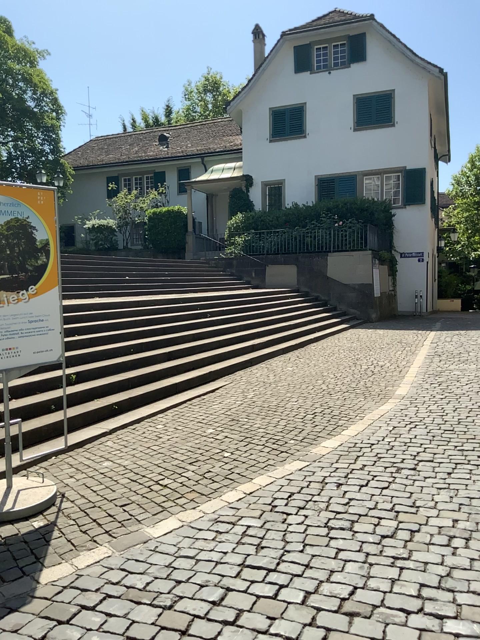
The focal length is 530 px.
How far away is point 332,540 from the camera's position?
3.18 meters

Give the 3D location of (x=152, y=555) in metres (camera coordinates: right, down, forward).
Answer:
(-0.52, 1.38, 3.11)

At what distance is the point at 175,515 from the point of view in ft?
12.0

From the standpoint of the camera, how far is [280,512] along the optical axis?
360cm

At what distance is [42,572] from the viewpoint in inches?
117

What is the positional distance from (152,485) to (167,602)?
59.5 inches

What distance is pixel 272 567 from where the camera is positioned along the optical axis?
289cm

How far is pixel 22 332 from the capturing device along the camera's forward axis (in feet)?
12.7

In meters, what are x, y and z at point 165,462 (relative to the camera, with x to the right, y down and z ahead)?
(-0.63, 1.21, 4.45)

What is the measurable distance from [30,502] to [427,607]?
2.62 metres

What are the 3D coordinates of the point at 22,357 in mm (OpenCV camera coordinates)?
(-1594, 287, 3889)

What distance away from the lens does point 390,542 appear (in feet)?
10.2

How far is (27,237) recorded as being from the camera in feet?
12.7

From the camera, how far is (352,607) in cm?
253
